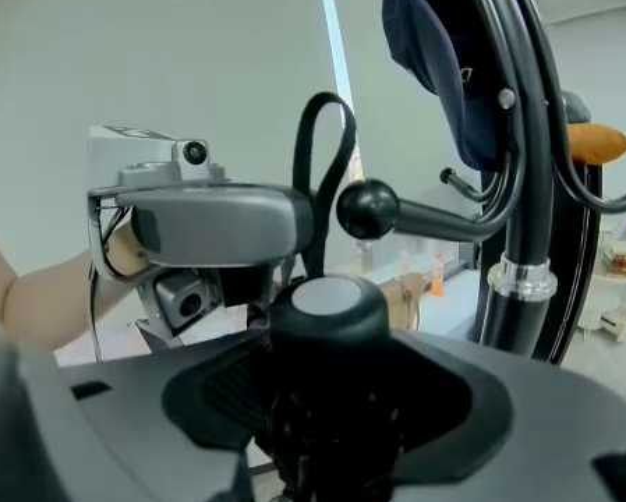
Which is the more distant of the ball-tipped hook at x=370, y=208 and pixel x=400, y=105?
a: the ball-tipped hook at x=370, y=208 b: pixel x=400, y=105
b: pixel x=400, y=105
what depth is pixel x=476, y=134 at
a: 0.9 inches b: 3.7 inches c: 1.8 inches d: 7.5 inches
b: 3.7 inches
Check which of pixel x=363, y=67 and pixel x=354, y=314 is farther from the camera.
a: pixel x=354, y=314 b: pixel x=363, y=67
b: pixel x=363, y=67
Camera distance of pixel x=477, y=126?
a: 2.4 inches b: 3.5 inches
b: 3.5 inches
Camera distance of pixel x=424, y=131?
a: 29.0 inches b: 18.6 inches c: 45.4 inches d: 71.0 inches
a: 29.0 inches
How much is the distance from pixel x=354, y=314 to the ball-tipped hook at x=370, y=208?
a: 2.5 inches b: 1.4 inches
b: 1.4 inches
